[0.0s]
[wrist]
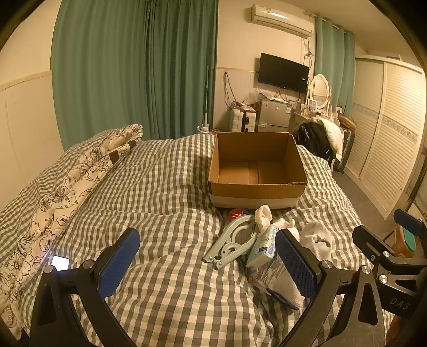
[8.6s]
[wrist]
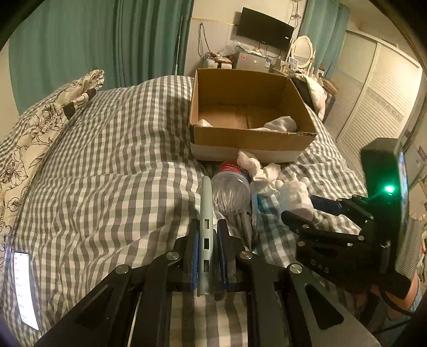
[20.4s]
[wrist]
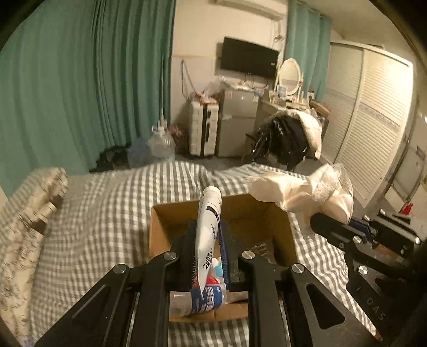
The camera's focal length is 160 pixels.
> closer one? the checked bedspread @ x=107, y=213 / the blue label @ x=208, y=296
The blue label
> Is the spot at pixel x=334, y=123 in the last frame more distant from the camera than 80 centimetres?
Yes
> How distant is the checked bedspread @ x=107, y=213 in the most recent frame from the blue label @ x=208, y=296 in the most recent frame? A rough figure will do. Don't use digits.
Twenty-five centimetres
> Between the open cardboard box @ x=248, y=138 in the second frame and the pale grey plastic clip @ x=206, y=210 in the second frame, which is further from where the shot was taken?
The open cardboard box
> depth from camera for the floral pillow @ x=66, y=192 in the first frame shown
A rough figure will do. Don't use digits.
Thirty-five centimetres
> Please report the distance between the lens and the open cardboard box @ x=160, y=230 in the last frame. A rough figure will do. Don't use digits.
Twenty-seven centimetres
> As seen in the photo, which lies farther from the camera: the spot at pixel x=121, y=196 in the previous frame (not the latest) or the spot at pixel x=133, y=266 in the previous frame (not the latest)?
The spot at pixel x=121, y=196 in the previous frame (not the latest)
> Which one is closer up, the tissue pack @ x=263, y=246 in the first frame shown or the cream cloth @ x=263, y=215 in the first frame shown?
The tissue pack
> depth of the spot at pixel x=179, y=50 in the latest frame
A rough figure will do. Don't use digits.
One hundred thirty-nine centimetres
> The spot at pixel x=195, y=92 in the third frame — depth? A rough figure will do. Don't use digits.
One hundred seventy centimetres
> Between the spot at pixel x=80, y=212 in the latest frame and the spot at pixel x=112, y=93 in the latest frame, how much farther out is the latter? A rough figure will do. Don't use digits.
One hundred eighteen centimetres
